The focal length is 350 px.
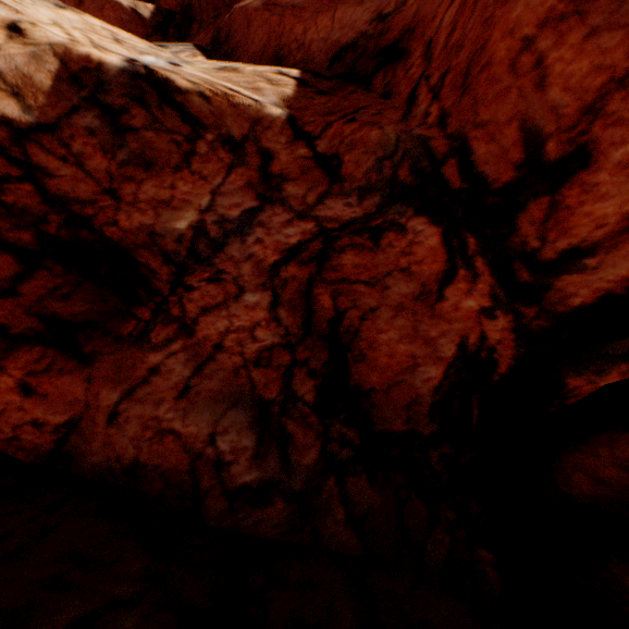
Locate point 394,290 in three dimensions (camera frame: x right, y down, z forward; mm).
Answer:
(1132, -344, 5006)

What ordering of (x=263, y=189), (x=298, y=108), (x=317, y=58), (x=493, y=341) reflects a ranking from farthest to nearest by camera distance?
(x=317, y=58) → (x=298, y=108) → (x=263, y=189) → (x=493, y=341)

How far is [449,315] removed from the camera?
189 inches

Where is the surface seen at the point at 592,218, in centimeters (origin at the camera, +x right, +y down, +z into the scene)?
(309, -107, 399)

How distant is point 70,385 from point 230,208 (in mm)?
3096

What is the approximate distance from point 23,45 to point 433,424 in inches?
288

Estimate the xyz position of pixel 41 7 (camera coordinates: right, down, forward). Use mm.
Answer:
(-4188, -4713, 5216)

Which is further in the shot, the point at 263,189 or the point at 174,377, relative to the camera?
the point at 263,189

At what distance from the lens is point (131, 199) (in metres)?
4.60

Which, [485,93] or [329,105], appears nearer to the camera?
[485,93]

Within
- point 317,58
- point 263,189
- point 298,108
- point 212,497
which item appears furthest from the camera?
point 317,58

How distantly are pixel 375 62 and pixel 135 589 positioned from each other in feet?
26.7

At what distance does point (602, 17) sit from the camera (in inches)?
143

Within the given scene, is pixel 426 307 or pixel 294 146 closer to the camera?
pixel 426 307

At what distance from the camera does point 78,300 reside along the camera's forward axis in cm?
483

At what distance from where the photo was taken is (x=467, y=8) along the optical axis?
474 centimetres

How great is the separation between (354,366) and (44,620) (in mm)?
3952

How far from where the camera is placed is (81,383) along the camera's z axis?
4.31 m

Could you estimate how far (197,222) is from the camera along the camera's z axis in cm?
474

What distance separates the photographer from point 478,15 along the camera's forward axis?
4.54 meters

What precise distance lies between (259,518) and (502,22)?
21.6ft

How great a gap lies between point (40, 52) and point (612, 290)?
7482 millimetres

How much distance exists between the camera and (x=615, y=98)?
3.62m
